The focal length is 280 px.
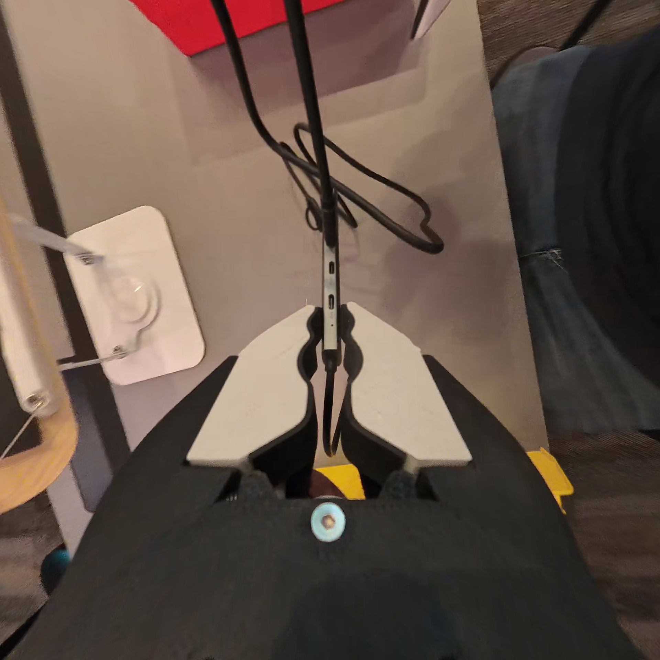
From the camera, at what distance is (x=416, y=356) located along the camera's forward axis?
3.67 inches

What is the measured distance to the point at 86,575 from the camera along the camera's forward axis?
46mm

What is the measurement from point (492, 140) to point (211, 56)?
0.35 meters

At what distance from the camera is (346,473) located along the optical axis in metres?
0.35

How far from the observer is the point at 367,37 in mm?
308

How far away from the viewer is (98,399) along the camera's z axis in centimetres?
42.5

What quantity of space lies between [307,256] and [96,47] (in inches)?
15.20

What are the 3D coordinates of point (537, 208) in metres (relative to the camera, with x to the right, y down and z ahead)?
(0.252, -0.148, 0.336)

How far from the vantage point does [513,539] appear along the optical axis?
50 mm

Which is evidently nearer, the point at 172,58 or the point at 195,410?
the point at 195,410

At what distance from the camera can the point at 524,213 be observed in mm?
346

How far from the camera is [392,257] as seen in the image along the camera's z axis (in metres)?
0.33

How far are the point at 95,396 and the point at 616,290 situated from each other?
27.07 inches

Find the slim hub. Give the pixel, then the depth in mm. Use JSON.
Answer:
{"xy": [331, 285], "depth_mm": 133}

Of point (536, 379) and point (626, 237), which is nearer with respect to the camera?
point (626, 237)

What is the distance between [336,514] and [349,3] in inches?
18.54

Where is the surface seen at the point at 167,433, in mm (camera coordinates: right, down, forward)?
(-40, 26, 69)

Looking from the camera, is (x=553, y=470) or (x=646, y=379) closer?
(x=553, y=470)
